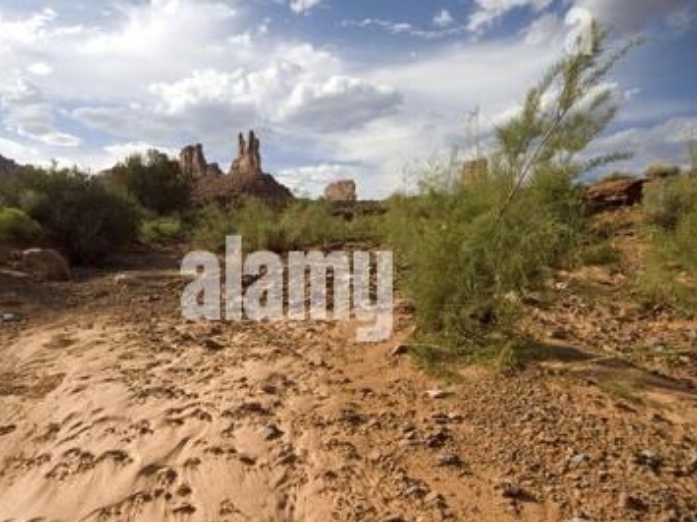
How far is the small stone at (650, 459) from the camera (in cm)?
214.9
